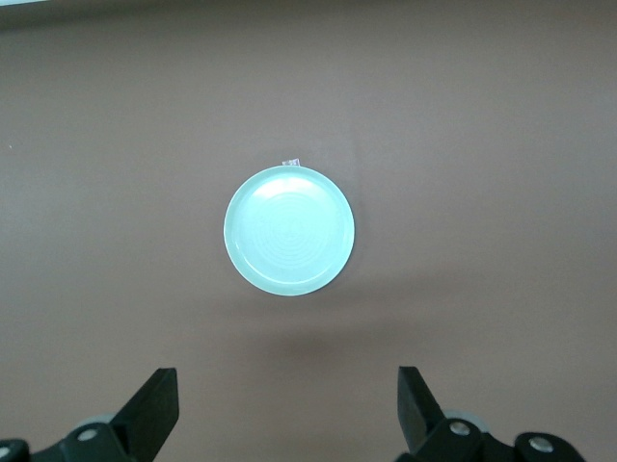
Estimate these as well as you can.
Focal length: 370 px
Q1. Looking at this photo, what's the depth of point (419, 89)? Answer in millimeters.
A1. 519 millimeters

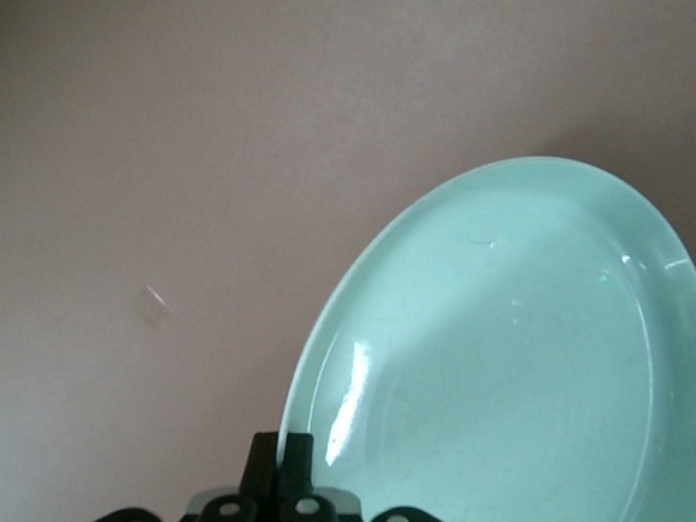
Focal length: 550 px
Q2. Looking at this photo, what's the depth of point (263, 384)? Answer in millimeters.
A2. 397 millimeters

